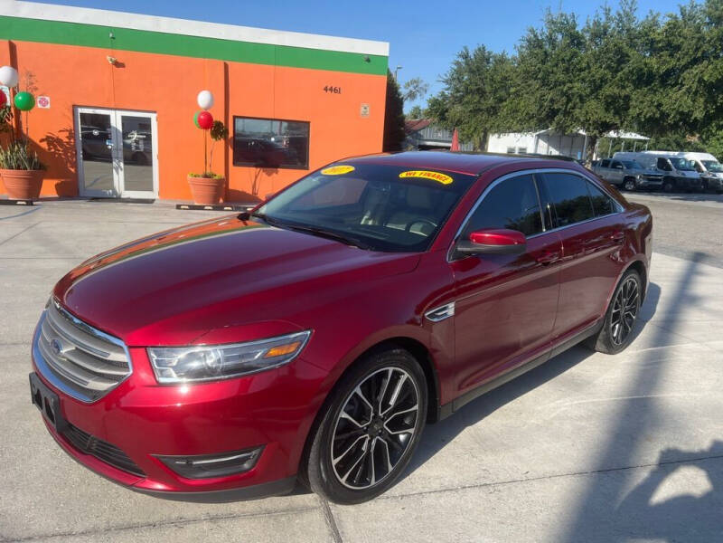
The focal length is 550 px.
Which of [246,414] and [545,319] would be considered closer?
[246,414]

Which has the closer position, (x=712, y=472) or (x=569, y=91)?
(x=712, y=472)

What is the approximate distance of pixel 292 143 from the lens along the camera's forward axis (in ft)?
49.4

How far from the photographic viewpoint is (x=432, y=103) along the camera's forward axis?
4247cm

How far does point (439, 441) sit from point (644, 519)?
3.79ft

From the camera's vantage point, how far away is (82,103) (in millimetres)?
13555

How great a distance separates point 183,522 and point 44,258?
5903 millimetres

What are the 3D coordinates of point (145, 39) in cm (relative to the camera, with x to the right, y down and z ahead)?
(-532, -570, 1359)

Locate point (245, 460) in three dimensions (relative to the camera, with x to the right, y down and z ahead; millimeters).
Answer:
(-483, 784, 2301)

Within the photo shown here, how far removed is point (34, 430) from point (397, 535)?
87.6 inches

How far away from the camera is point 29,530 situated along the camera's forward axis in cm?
246

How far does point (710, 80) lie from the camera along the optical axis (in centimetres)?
1797

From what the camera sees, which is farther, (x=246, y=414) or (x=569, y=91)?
(x=569, y=91)

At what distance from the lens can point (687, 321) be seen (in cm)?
615

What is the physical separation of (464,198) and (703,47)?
20.6 meters

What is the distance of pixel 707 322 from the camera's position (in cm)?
615

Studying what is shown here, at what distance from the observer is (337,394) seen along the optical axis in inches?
97.2

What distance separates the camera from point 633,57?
21.5m

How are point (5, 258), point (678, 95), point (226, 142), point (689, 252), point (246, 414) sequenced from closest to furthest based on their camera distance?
point (246, 414) → point (5, 258) → point (689, 252) → point (226, 142) → point (678, 95)

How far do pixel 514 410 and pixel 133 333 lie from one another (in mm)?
2655

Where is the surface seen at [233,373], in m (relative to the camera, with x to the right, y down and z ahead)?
(-0.51, 0.41, 2.22)

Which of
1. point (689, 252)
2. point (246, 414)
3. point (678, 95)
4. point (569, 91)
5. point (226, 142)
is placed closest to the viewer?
point (246, 414)

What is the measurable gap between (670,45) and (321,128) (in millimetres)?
14134
